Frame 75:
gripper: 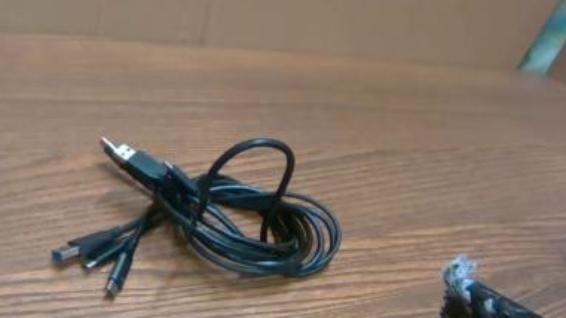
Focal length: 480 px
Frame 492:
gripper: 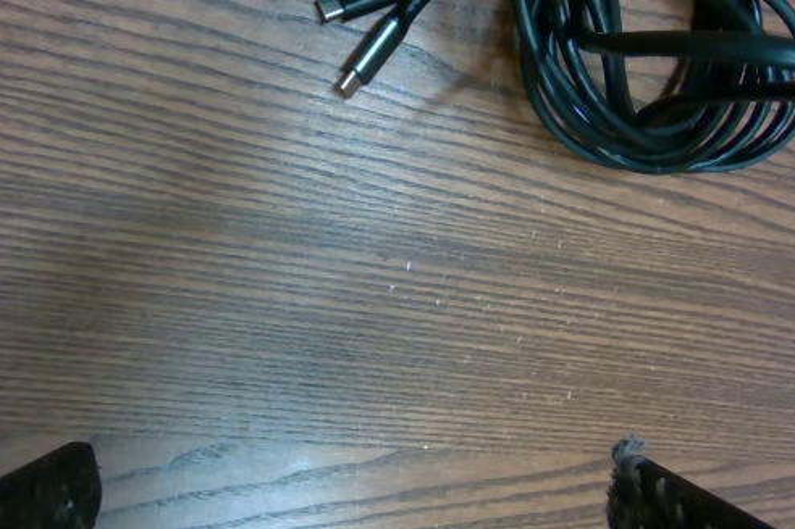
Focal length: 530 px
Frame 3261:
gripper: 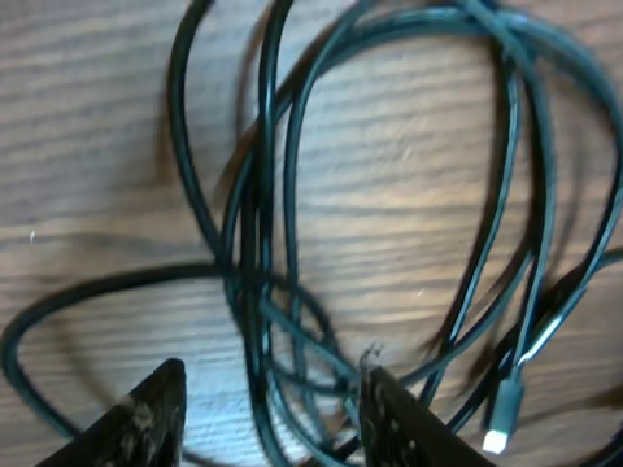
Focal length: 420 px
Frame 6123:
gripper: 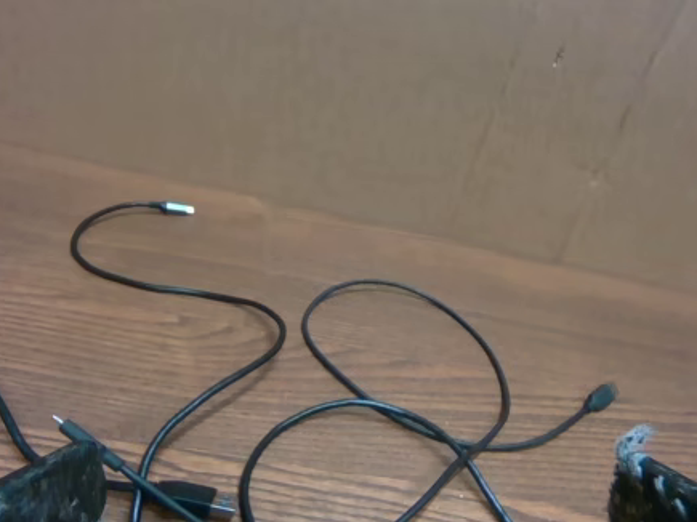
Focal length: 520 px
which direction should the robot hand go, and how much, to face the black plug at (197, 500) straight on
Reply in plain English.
Slide 8.1 cm to the left and 13.1 cm down.
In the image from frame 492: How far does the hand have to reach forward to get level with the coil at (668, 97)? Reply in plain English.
13.3 cm or so.
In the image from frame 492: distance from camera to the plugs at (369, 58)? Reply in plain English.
Looks like 17.4 cm.
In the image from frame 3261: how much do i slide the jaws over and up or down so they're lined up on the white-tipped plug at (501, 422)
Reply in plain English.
The move is 9.5 cm to the right and 7.6 cm down.
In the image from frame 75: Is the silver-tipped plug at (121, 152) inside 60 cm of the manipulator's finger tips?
Yes
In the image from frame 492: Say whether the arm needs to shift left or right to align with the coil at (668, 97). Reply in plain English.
It's right for the coil at (668, 97).
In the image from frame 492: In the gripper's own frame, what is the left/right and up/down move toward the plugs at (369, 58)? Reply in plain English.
Slide 0.3 cm to the right and 6.5 cm up.
